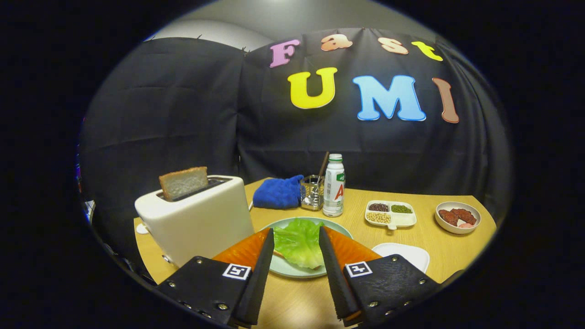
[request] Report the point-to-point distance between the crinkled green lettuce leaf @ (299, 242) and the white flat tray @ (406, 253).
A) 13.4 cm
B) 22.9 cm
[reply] B
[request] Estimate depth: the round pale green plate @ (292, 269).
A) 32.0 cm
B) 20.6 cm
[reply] B
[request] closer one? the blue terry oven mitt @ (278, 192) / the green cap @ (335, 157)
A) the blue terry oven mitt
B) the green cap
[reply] B
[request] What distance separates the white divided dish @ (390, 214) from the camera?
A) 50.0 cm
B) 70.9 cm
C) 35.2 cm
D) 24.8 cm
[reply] C
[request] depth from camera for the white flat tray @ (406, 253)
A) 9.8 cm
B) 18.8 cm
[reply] B
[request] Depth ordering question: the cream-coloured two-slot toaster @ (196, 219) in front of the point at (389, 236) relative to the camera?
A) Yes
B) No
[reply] A
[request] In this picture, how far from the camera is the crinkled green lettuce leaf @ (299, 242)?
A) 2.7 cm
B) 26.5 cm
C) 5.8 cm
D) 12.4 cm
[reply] B
